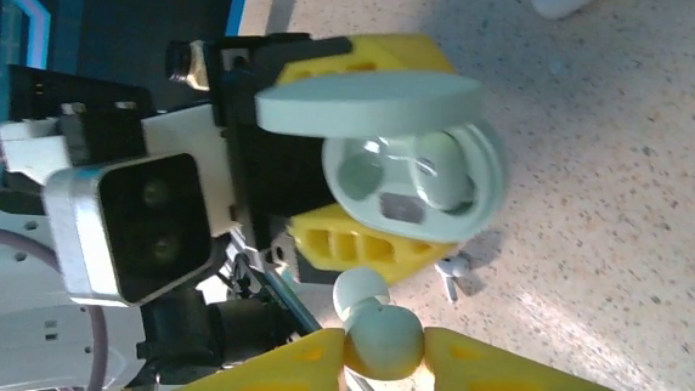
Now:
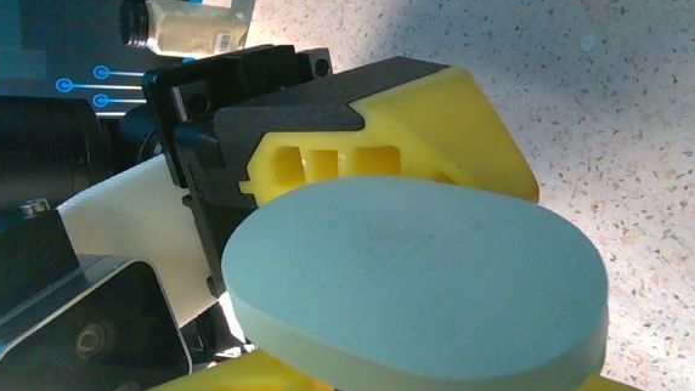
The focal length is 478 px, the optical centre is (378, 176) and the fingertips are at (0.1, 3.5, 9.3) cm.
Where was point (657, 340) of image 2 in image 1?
[618, 312]
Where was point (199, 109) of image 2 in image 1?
[240, 66]
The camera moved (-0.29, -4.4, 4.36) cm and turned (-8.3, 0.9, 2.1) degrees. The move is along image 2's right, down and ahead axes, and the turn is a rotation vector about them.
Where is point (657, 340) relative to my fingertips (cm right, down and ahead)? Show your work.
Same point in image 1: (618, 312)
Lens distortion: small
Corrected for the turn = (618, 312) rotated by (8.3, -0.9, -2.1) degrees = (605, 231)
Shift in y = 231 − 340 = -109 px
Pixels from centre = 231 − 176 = 55 px
Depth = (focal length × move down − pixels from centre × move ahead) / shift = (478 × (-4.4) − 55 × 4.36) / (-109) = (-2103.2 − 239.8) / (-109) = -2343 / (-109) = 21.5 cm
Right of the camera ≈ 12.8 cm
Down from the camera ≈ 7.5 cm
Offset = (right, down, depth) − fingertips = (12.8, 7.5, 21.5) − (0.1, 3.5, 9.3) = (12.7, 4.0, 12.2) cm
If I closed now, would that point be between the fingertips? no
